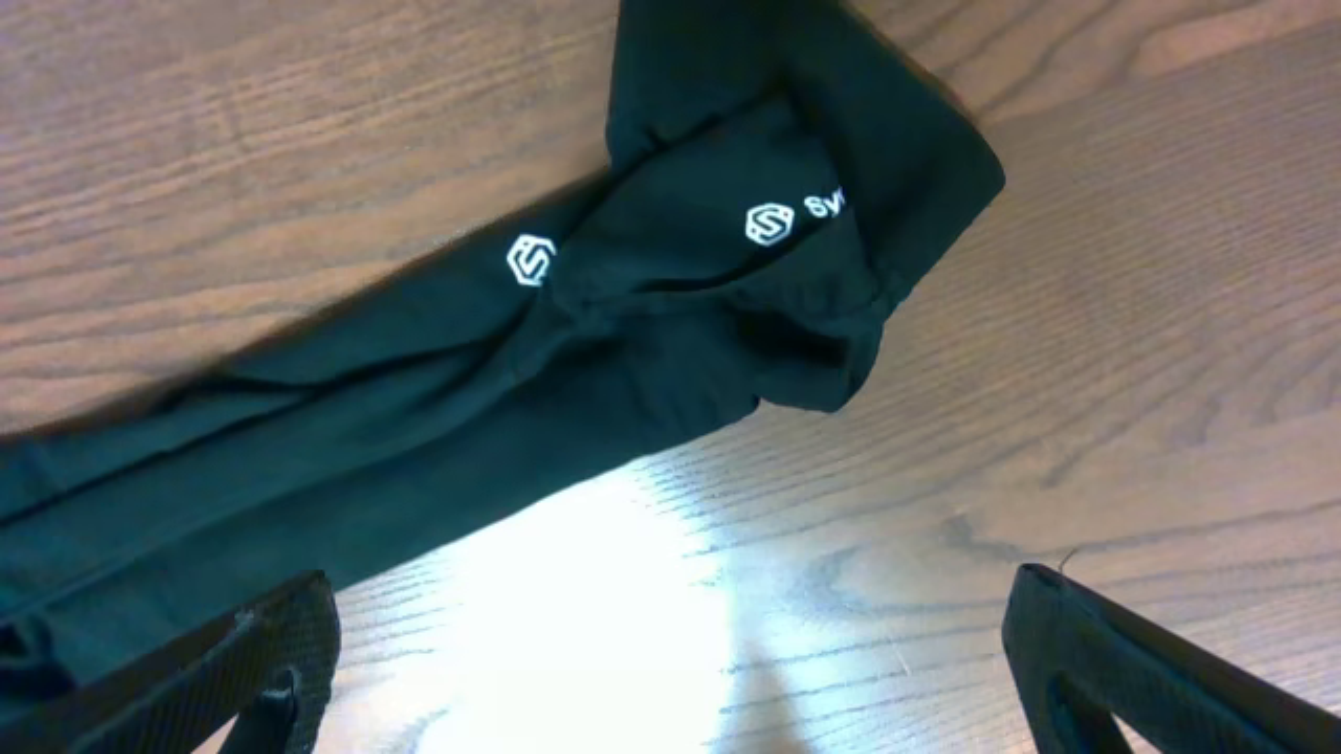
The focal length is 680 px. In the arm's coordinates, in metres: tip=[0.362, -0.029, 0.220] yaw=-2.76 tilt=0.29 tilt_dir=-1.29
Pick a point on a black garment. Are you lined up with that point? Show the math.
Black garment: pixel (476, 388)
Going straight down, the gripper lands at: (651, 384)
Offset right in the image ≈ -0.079 m
Offset up in the image ≈ -0.003 m
Image right, in the arm's axes = (cos(yaw), sin(yaw)) = (cos(-2.76), sin(-2.76)) = (-0.928, -0.372)
Image up, in the arm's axes = (-sin(yaw), cos(yaw)) = (0.372, -0.928)
Move = offset right × image right + offset up × image up = -0.079 × (-0.928, -0.372) + (-0.003) × (0.372, -0.928) = (0.072, 0.032) m
New position = tip + move = (0.362, -0.029) + (0.072, 0.032) = (0.434, 0.003) m
Distance to move = √(0.072² + 0.032²) = 0.079 m
Lined up (within 0.02 m)? 0.079 ≥ 0.02, so no
